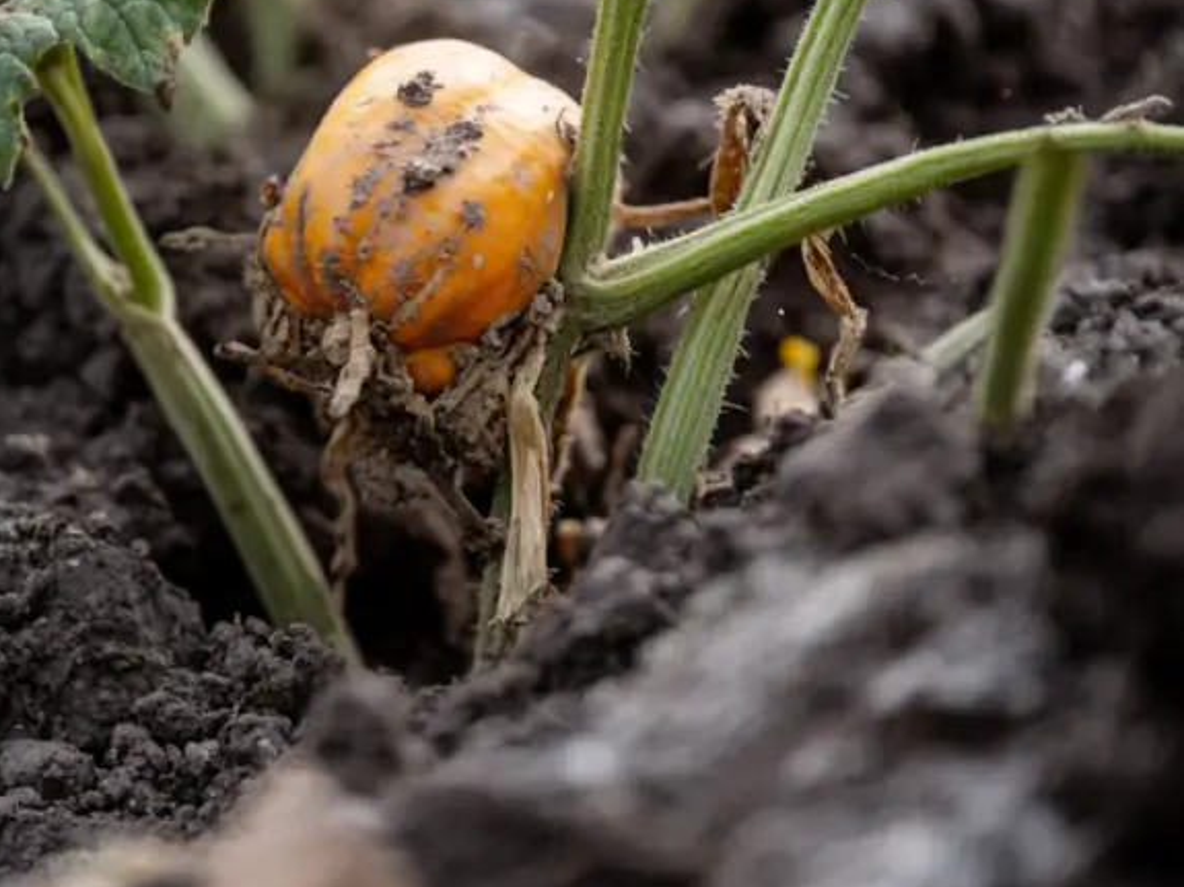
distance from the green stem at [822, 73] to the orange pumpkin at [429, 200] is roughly 0.084 m
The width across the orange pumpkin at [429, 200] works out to 0.062 m.
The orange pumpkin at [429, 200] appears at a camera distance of 0.775 m.
